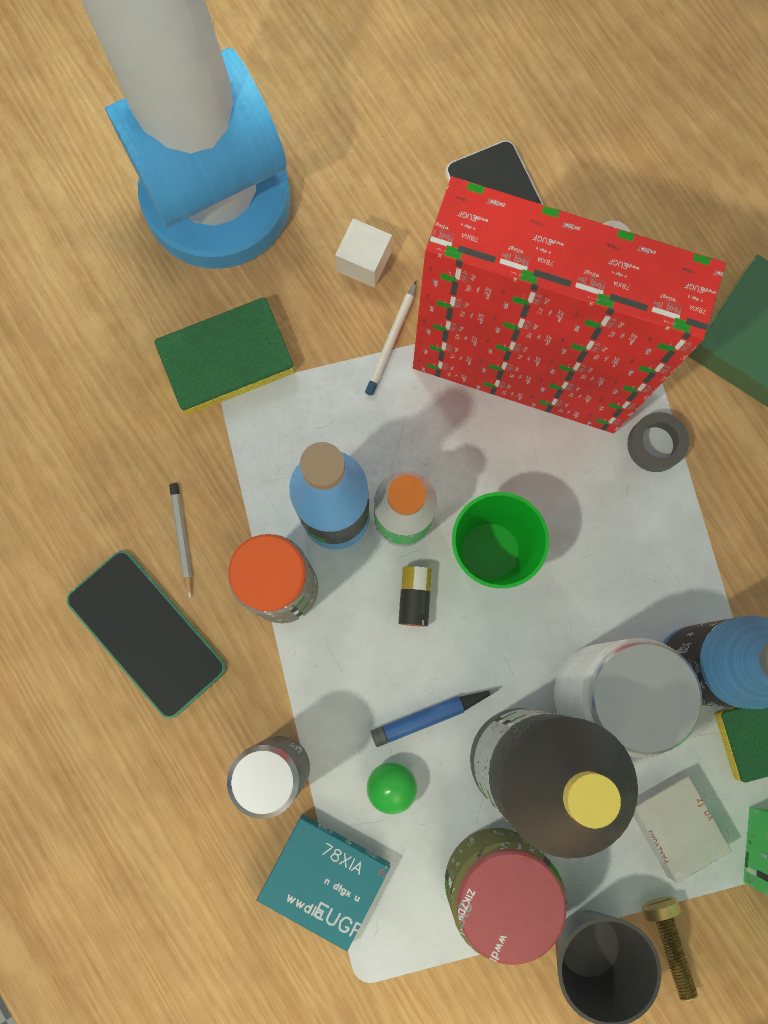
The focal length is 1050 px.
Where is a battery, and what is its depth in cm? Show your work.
Pixel: (415, 596)
Opposite edges: (413, 625), (417, 566)
Size in the image = sqrt((417 - 413)^2 + (625 - 566)^2) = 59 px
Real size: about 5.0 cm
Distance = focal length * real size / size in the image = 1050 * 5.0 / 59 = 89.0 cm
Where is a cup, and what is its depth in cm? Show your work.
Pixel: (500, 540)
Opposite edges: (452, 540), (548, 540)
Size in the image = 548 - 452 = 96 px
Real size: about 7.9 cm
Distance = focal length * real size / size in the image = 1050 * 7.9 / 96 = 86.4 cm
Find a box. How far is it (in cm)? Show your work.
Pixel: (679, 827)
Opposite edges: (649, 844), (708, 810)
Size in the image = sqrt((708 - 649)^2 + (844 - 810)^2) = 68 px
Real size: about 5.6 cm
Distance = focal length * real size / size in the image = 1050 * 5.6 / 68 = 86.5 cm
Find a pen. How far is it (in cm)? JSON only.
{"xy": [390, 341], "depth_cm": 95.5}
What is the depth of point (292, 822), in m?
0.896
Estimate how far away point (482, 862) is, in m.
0.788
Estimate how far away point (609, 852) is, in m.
0.893
